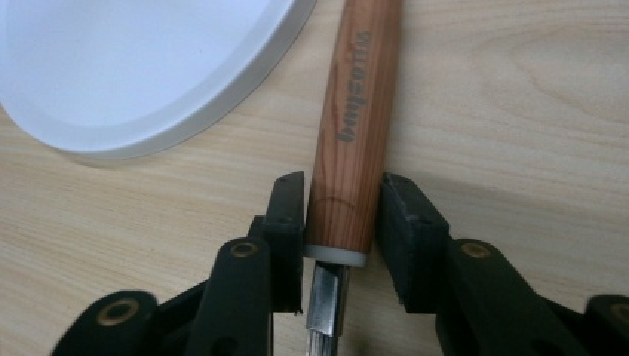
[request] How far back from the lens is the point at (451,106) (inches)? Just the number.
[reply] 4.4
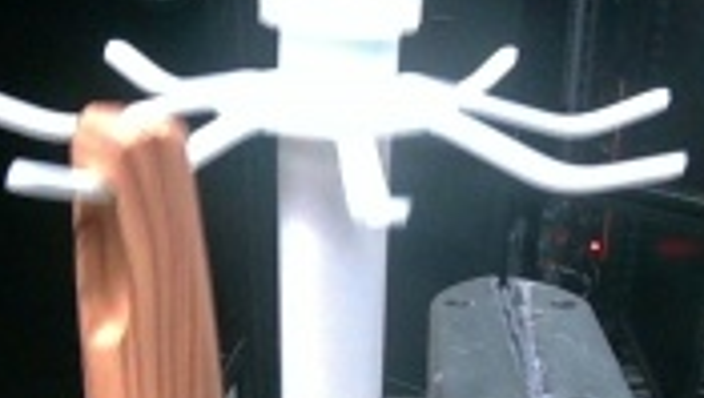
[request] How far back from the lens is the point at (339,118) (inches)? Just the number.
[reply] 5.1
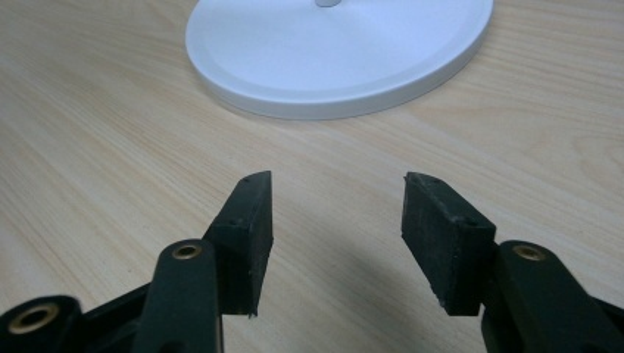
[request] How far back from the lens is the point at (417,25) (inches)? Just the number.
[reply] 7.6
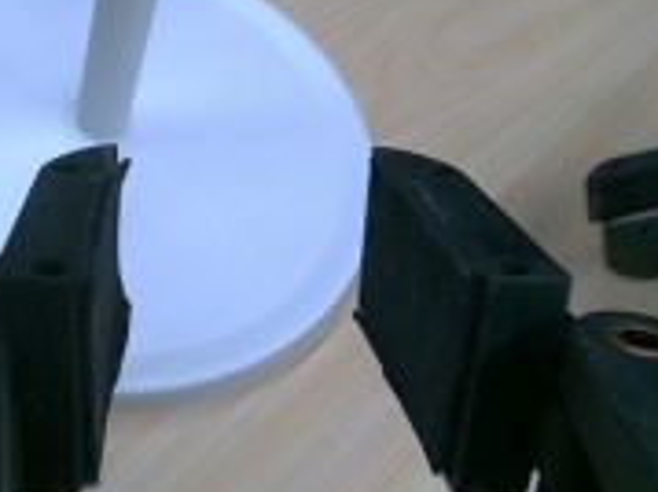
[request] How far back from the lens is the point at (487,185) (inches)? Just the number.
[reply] 13.6
